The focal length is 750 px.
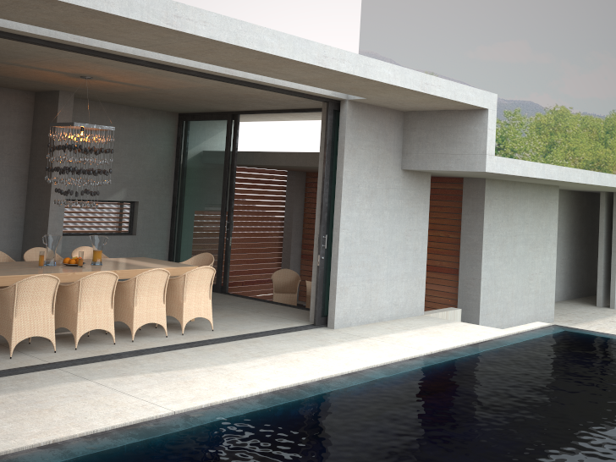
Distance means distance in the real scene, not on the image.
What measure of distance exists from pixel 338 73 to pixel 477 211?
6428 mm

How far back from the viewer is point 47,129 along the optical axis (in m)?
11.9

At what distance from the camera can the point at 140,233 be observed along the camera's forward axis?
1403 cm

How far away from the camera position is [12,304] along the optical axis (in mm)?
8113

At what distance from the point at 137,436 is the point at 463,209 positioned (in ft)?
30.7

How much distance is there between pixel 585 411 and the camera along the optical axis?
7237 mm

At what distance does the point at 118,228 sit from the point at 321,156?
476cm

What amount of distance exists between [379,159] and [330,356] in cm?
349

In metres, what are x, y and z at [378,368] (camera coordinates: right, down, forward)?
(0.80, 1.52, 8.58)

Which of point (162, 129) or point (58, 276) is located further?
point (162, 129)

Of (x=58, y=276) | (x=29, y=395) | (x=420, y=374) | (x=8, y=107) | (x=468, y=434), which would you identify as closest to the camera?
(x=468, y=434)

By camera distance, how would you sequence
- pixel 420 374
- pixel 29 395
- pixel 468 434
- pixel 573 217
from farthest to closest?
1. pixel 573 217
2. pixel 420 374
3. pixel 29 395
4. pixel 468 434

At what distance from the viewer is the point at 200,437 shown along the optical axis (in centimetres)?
602

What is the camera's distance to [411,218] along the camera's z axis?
39.5 feet

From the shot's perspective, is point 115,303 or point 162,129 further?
point 162,129

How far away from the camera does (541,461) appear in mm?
5819

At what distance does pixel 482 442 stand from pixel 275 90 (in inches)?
212

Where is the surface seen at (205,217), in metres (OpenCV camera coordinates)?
(-1.88, -0.25, 13.87)

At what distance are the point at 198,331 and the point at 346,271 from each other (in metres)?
2.28

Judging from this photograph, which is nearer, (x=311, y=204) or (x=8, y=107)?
(x=8, y=107)

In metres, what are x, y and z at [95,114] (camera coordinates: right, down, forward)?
(-3.71, -2.03, 13.07)

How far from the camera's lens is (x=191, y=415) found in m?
6.57

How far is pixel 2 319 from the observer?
8215mm
